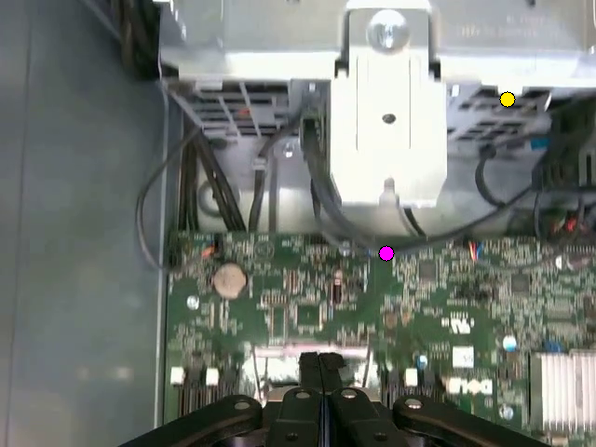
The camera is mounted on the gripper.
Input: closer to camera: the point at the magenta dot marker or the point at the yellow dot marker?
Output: the point at the yellow dot marker
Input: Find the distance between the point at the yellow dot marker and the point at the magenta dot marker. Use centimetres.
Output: 9.8 cm
